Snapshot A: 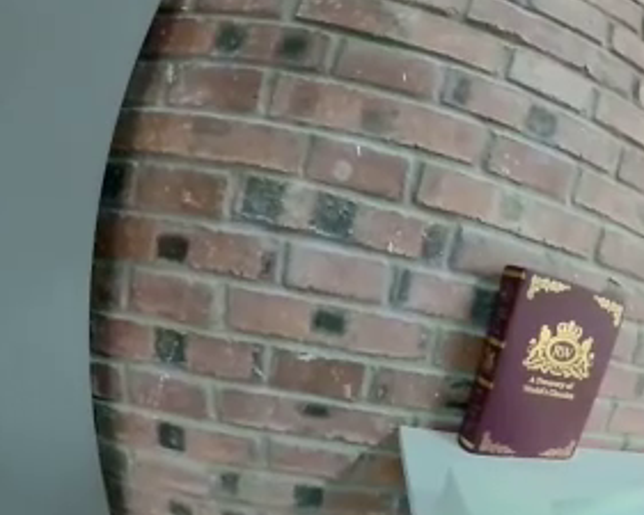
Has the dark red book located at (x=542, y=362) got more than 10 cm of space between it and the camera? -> yep
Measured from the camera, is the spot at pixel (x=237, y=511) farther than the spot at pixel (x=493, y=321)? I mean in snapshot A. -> yep
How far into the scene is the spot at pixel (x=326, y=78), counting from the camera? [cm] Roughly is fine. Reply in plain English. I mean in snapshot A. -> Along the camera's viewing axis, the spot at pixel (x=326, y=78) is 38 cm out.
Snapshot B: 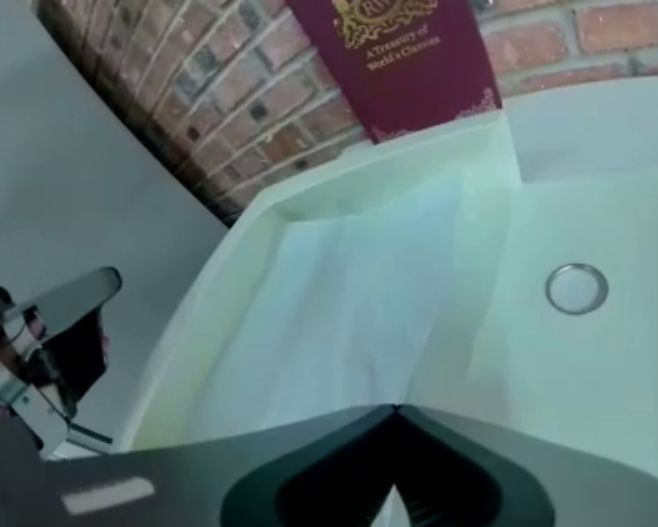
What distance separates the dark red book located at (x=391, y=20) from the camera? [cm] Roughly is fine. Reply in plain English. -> The depth of the dark red book located at (x=391, y=20) is 20 cm.
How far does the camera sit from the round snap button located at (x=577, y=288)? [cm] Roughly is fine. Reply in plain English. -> The camera sees the round snap button located at (x=577, y=288) at a depth of 9 cm.
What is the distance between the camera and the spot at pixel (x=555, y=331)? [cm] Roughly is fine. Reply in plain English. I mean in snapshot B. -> From where the picture was taken, the spot at pixel (x=555, y=331) is about 9 cm away.
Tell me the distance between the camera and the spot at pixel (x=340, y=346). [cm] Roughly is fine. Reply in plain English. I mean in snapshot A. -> From where the picture was taken, the spot at pixel (x=340, y=346) is about 38 cm away.
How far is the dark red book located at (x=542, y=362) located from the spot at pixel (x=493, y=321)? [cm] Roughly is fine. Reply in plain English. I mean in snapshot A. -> The straight-line distance between the dark red book located at (x=542, y=362) and the spot at pixel (x=493, y=321) is 7 cm.
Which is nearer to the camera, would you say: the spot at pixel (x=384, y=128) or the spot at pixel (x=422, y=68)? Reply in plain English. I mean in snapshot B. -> Of the spot at pixel (x=384, y=128) and the spot at pixel (x=422, y=68), the lower depth value goes to the spot at pixel (x=422, y=68).
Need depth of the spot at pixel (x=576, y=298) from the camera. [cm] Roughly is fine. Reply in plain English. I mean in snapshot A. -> The distance between the lens and the spot at pixel (x=576, y=298) is 31 cm.
